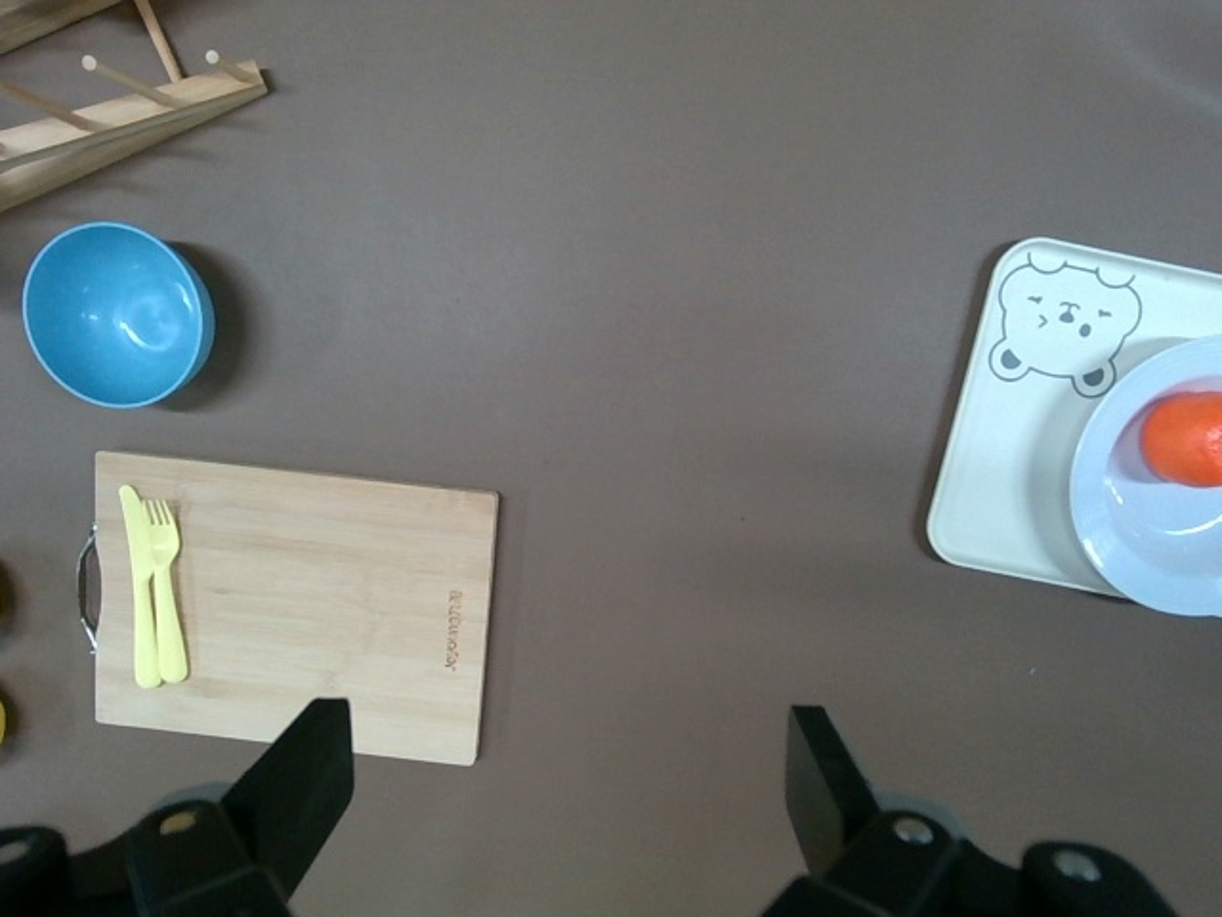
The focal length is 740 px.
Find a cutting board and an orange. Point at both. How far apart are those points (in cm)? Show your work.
Cutting board: pixel (319, 583), depth ~ 61.1 cm
Orange: pixel (1180, 430), depth ~ 54.7 cm
Difference across the image ~ 67.8 cm
Depth difference = 61.1 - 54.7 = 6.4 cm
Straight-line distance = sqrt(difference across the image**2 + depth difference**2) = sqrt(67.8**2 + 6.4**2) = 68.1 cm
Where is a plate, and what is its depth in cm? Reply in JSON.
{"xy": [1148, 530], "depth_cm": 60.9}
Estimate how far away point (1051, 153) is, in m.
0.57
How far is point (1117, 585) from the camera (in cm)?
59.8
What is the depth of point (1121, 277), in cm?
58.3
